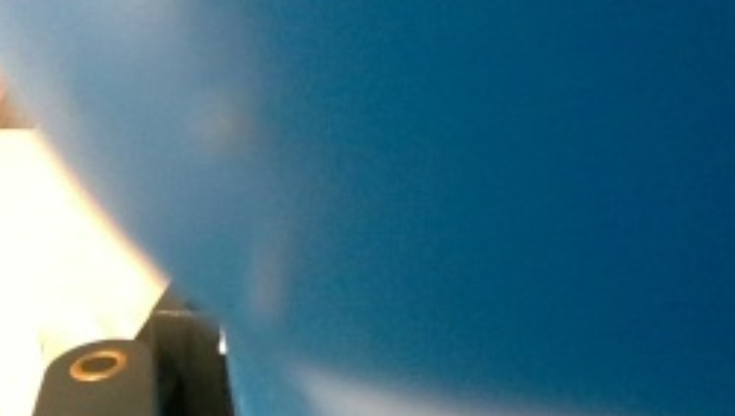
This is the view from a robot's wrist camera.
depth order the surface at column 197, row 329 vs the blue bottle at column 572, row 127 - farther: surface at column 197, row 329
camera range to the surface at column 174, row 329 (cm): 8.2
depth at the surface at column 467, row 95 (cm): 4.6
camera range gap the surface at column 54, row 394 over the surface at column 502, row 13 (cm): 2.7
the surface at column 633, row 24 vs the surface at column 224, row 350 nearer camera: surface at column 633, row 24
